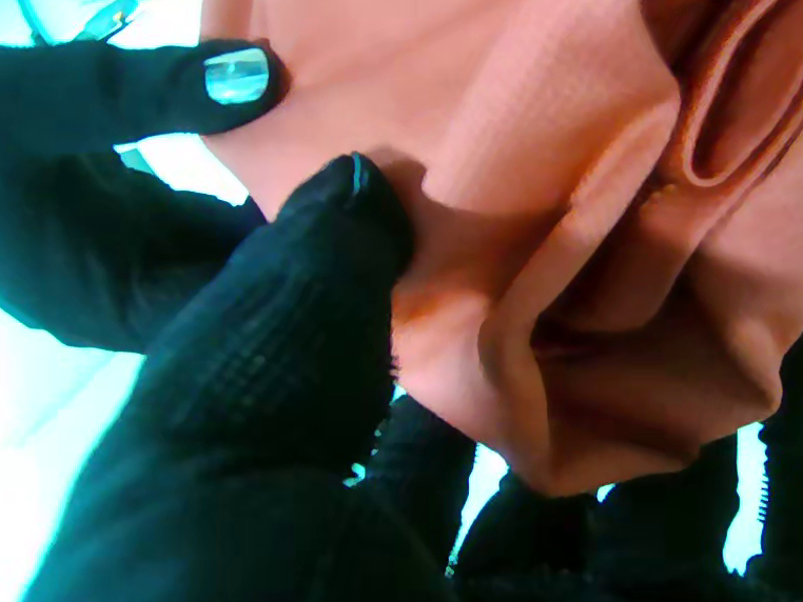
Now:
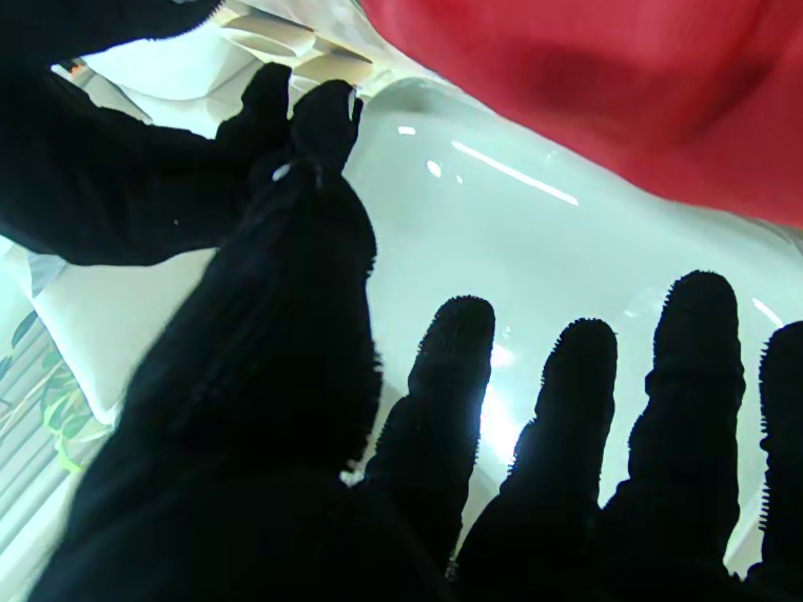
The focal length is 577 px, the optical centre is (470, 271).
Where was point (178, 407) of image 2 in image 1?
on the gripper
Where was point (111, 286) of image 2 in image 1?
hidden
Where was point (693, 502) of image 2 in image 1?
on the gripper
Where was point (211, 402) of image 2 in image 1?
on the gripper
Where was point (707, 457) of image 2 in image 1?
on the gripper
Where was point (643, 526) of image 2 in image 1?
on the gripper
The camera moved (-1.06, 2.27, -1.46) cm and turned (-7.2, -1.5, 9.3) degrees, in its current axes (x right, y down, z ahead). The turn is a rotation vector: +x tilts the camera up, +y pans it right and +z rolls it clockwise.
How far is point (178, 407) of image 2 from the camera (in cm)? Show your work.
Same point in image 1: it moves with the camera, so can't triangulate
Depth by eye ~ 6.2 cm
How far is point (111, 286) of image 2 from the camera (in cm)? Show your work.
Same point in image 1: hidden, so can't triangulate
Depth by eye ~ 55.0 cm
